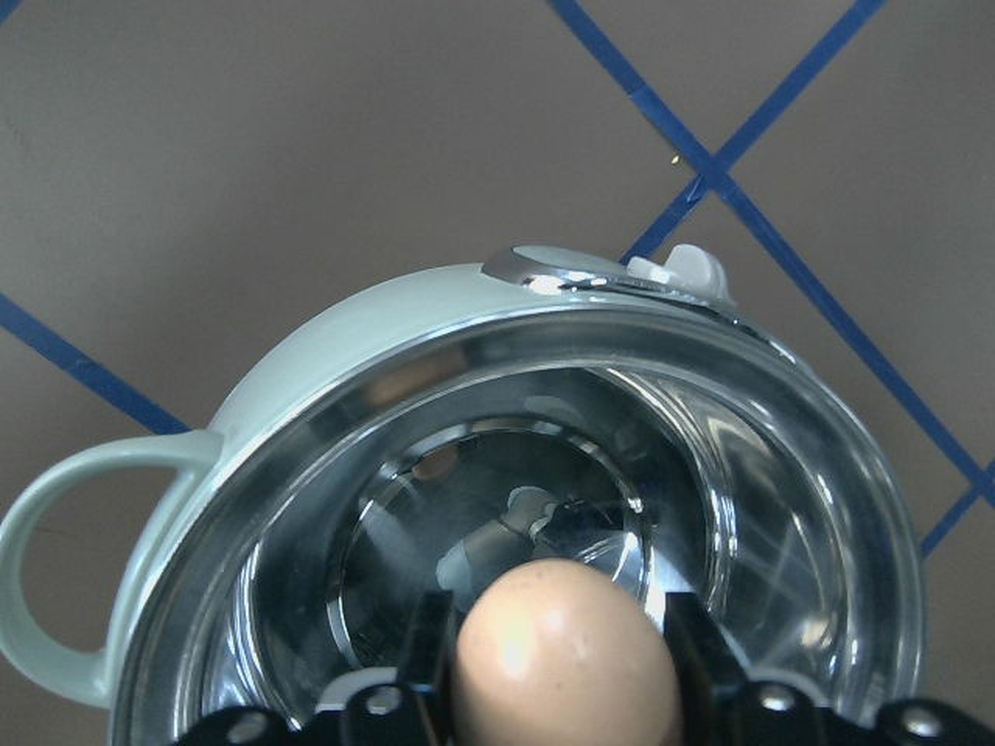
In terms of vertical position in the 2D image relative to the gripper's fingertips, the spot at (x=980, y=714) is further down.
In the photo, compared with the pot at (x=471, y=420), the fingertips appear lower.
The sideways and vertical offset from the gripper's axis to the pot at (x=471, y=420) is 2.4 cm to the left and 2.9 cm up.
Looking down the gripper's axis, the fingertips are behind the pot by 11.3 cm.
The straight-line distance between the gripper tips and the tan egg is 3.5 cm.
